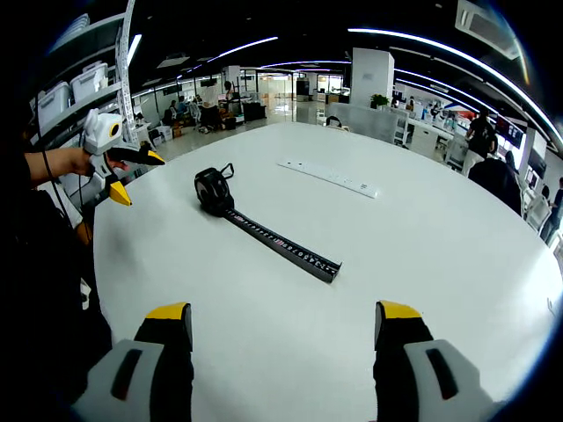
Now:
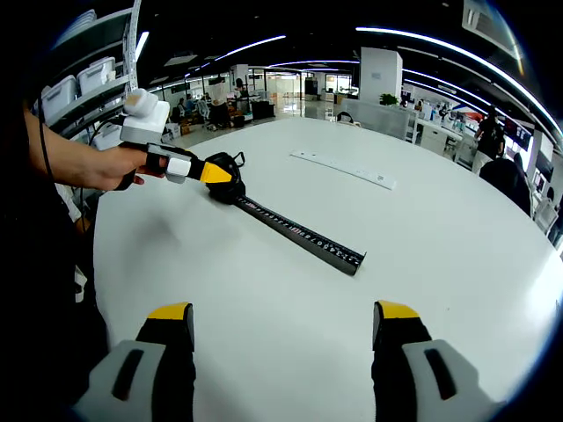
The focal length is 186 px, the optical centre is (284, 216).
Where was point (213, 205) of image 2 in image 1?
[204, 217]
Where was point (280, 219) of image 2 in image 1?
[265, 231]
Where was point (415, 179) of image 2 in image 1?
[400, 186]
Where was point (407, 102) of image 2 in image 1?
[399, 101]
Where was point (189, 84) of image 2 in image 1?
[181, 86]
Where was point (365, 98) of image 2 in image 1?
[356, 99]
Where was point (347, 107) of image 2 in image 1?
[337, 111]
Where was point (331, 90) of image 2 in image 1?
[322, 90]
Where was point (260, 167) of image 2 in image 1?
[249, 178]
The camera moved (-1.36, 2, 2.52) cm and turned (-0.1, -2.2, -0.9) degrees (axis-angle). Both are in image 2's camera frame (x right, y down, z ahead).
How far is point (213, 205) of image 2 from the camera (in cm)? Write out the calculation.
Match in image 1: (204, 217)
Lens distortion: too large to triangulate
Depth: about 33.4 cm
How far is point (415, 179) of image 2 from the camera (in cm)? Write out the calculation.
Match in image 1: (400, 186)
Lens distortion: too large to triangulate
Depth: about 41.1 cm
